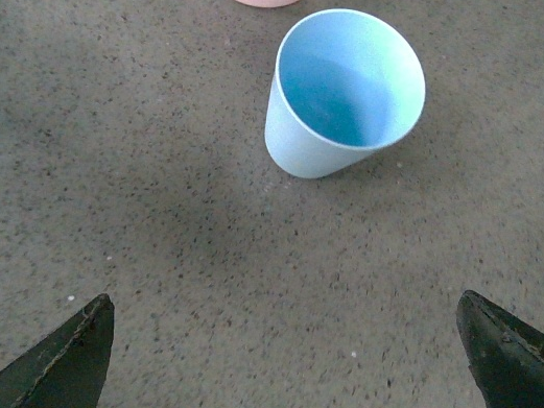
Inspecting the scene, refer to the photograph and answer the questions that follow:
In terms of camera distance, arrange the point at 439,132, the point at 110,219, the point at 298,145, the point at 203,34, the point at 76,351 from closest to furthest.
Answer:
1. the point at 76,351
2. the point at 298,145
3. the point at 110,219
4. the point at 203,34
5. the point at 439,132

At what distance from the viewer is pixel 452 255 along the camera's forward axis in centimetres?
28.8

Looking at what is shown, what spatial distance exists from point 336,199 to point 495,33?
0.677ft

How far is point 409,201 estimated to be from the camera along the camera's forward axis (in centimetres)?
29.1

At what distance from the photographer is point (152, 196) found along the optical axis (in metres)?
0.252

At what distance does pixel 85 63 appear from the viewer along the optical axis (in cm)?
26.4

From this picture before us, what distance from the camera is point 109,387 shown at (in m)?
0.221

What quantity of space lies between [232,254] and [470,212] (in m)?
0.172

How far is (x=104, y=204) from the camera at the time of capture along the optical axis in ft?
0.803

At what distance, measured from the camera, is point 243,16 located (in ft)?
0.983

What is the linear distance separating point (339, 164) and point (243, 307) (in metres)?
0.101

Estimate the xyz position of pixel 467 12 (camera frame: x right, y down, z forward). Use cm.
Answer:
(15.9, -15.7, 34.8)

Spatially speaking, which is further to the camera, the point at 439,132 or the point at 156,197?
the point at 439,132

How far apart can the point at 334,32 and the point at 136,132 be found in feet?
0.436

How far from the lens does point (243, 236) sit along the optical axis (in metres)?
0.259

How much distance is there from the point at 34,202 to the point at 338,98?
0.642ft

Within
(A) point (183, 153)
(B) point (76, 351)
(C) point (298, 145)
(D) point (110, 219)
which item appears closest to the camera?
(B) point (76, 351)

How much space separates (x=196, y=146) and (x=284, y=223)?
7.5 centimetres

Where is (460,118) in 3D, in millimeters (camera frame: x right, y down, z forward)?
(141, -64, 319)

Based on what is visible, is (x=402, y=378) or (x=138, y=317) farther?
(x=402, y=378)

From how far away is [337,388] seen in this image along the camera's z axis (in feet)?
0.816

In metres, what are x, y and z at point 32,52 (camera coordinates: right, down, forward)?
(-0.154, -0.097, 0.259)

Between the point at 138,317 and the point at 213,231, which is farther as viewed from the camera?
the point at 213,231
